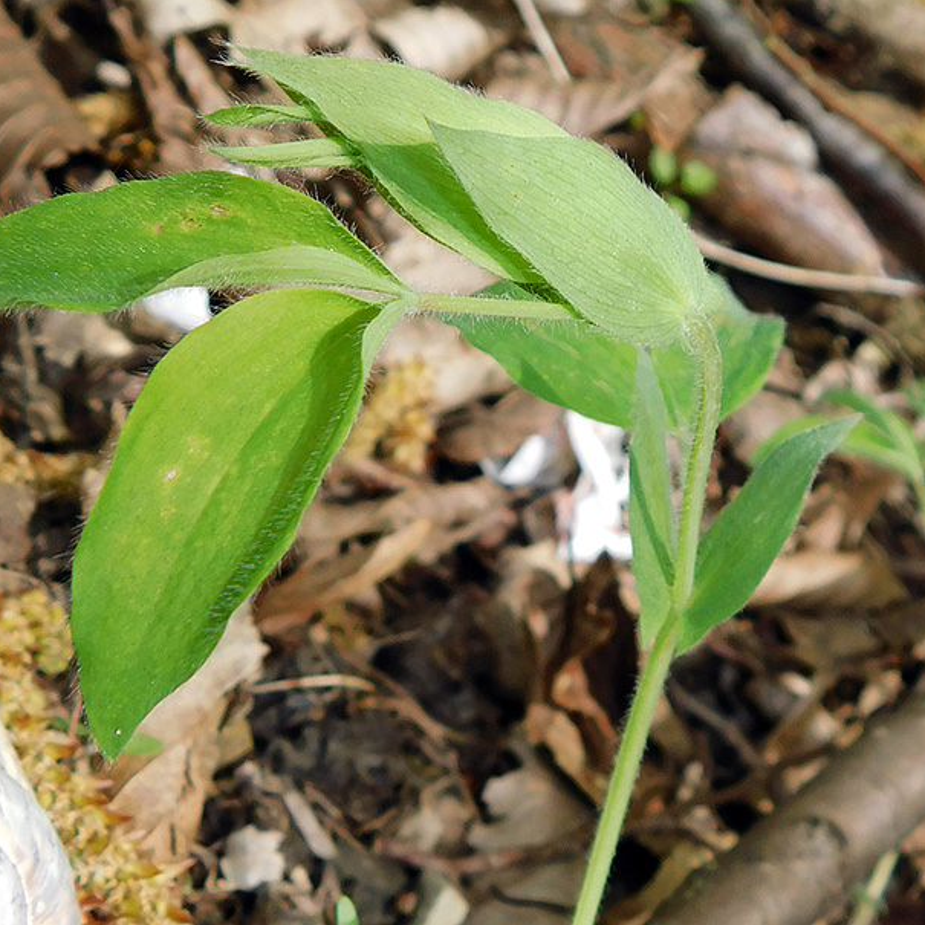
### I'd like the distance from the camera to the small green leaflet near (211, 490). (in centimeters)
10.2

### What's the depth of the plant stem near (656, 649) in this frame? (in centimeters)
12.6

